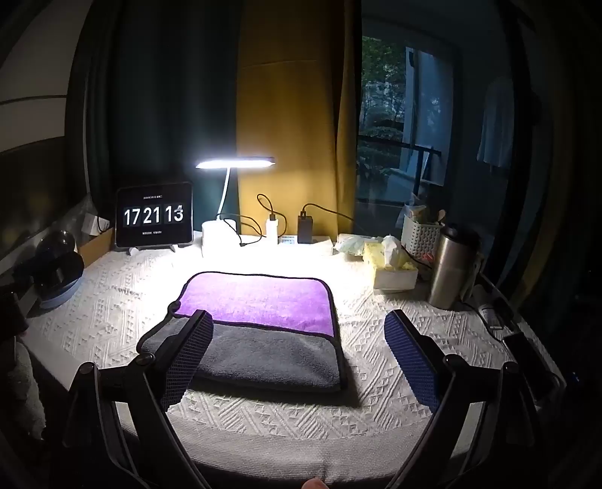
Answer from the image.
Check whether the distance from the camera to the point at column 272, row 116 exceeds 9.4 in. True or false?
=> True
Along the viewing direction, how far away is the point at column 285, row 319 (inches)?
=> 15.1 in
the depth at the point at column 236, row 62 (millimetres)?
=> 456 mm
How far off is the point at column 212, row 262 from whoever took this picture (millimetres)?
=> 547 mm
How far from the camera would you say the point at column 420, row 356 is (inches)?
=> 2.9 in
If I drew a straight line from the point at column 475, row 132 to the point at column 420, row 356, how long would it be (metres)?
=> 2.250 m
